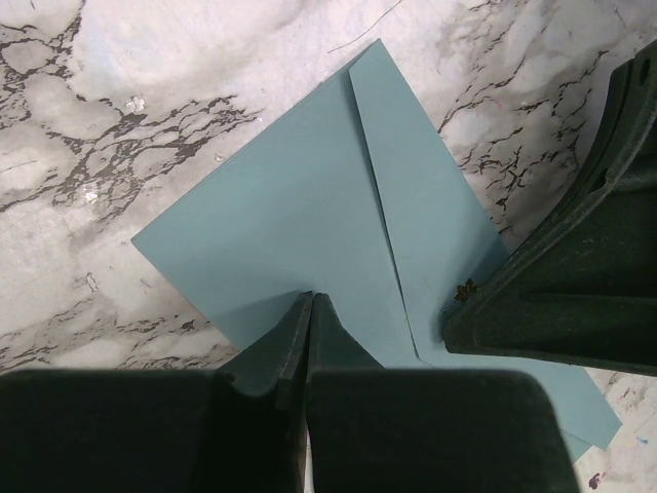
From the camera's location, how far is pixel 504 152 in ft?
0.545

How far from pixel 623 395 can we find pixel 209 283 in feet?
0.727

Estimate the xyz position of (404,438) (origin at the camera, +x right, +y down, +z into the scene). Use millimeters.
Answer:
(5, 14, 30)

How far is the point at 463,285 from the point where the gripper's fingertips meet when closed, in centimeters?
6.6

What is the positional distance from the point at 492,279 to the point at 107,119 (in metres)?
0.146

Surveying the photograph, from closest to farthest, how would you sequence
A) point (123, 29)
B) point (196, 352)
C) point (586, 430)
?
point (123, 29) < point (196, 352) < point (586, 430)

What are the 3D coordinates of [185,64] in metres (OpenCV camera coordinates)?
(-0.047, -0.060, 0.129)

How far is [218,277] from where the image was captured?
0.144 meters

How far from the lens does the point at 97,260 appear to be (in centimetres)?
13.2

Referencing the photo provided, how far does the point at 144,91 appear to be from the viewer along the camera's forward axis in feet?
0.416

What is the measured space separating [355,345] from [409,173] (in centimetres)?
8.4

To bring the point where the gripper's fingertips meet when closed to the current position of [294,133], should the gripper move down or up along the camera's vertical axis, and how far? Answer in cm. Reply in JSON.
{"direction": "up", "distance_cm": 6.0}

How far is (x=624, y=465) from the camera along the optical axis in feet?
0.735

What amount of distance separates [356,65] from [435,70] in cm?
3.2

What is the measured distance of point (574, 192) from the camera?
0.146 m

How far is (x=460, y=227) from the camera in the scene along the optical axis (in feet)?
0.544

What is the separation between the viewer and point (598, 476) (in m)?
0.220

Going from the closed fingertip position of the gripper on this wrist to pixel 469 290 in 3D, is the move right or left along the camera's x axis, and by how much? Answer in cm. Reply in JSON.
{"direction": "right", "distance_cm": 6.5}

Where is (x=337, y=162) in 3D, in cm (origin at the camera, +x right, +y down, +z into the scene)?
(0.2, -3.2, 14.8)

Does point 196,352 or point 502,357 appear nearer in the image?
point 196,352

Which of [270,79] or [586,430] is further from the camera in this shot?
[586,430]

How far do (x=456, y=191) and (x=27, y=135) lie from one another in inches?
5.87

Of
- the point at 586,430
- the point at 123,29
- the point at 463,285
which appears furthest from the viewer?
the point at 586,430

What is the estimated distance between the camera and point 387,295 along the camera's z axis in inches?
6.40

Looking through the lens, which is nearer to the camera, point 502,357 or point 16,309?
point 16,309

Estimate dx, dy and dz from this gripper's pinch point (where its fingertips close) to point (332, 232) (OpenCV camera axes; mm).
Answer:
(7, -26, 3)

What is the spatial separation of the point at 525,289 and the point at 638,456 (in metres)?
0.165
